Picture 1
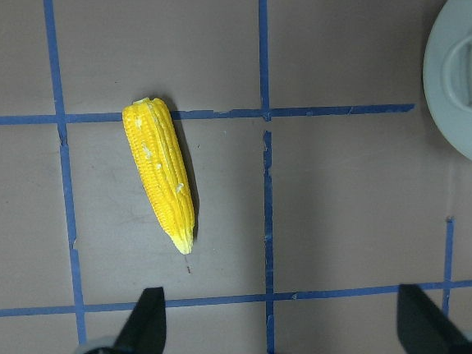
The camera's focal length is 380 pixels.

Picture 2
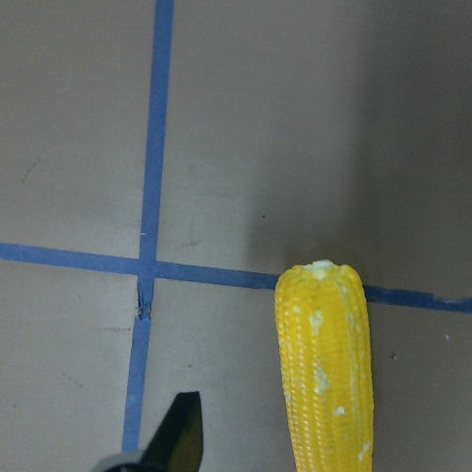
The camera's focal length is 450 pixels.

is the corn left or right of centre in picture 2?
Right.
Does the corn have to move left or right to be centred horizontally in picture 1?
Right.
